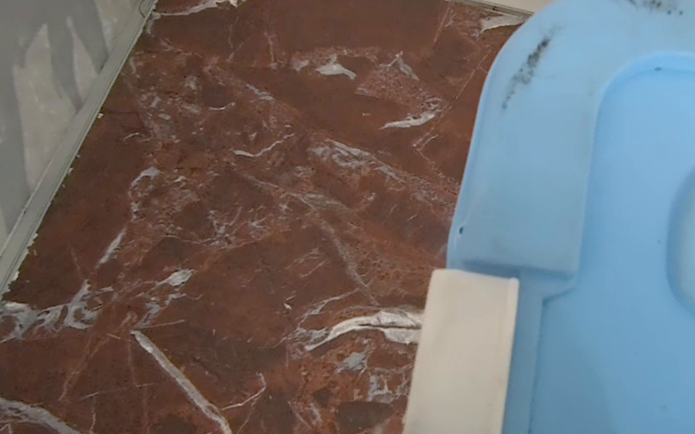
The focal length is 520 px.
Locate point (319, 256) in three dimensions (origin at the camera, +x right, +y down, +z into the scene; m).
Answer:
(-0.011, 0.020, 0.308)

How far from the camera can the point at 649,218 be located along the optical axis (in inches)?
3.80

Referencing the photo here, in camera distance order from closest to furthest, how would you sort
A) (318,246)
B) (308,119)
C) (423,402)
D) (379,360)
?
(423,402) → (379,360) → (318,246) → (308,119)

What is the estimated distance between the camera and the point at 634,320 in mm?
93

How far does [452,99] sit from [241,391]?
0.616 ft

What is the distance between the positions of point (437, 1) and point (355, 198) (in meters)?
0.133

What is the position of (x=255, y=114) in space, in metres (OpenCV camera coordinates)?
(-0.050, -0.059, 0.343)

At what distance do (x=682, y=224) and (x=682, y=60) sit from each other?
0.036m

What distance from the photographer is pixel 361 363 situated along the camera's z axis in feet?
0.940

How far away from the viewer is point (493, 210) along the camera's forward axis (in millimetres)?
104

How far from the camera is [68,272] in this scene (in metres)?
0.346

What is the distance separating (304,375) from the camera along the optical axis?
0.963 ft

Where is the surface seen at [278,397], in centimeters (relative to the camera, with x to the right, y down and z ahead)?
(-3.0, 8.6, 29.5)

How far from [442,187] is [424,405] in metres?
0.214

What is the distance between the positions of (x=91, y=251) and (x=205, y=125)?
87mm

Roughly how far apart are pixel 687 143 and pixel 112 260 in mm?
313

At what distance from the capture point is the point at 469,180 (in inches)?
4.24

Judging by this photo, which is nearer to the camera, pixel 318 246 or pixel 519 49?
pixel 519 49

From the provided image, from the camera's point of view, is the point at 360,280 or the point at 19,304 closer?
the point at 360,280

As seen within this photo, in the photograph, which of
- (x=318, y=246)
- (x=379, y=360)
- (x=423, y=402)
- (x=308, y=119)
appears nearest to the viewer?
(x=423, y=402)

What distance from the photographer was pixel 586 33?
0.107 meters

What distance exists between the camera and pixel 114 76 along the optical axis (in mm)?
375

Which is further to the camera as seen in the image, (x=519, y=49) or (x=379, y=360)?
(x=379, y=360)
